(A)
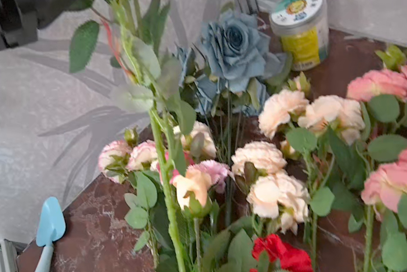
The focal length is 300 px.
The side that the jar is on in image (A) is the right.
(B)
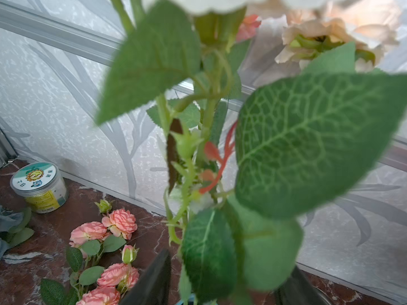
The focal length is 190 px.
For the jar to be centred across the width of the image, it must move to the right.
